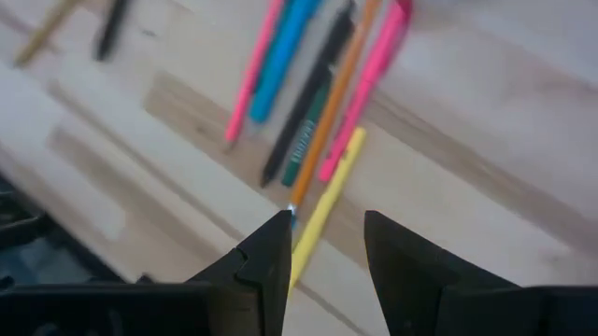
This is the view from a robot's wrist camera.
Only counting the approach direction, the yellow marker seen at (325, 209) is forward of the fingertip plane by 10 centimeters.
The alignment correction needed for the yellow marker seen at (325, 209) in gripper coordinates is 1 centimeter right and 5 centimeters down.
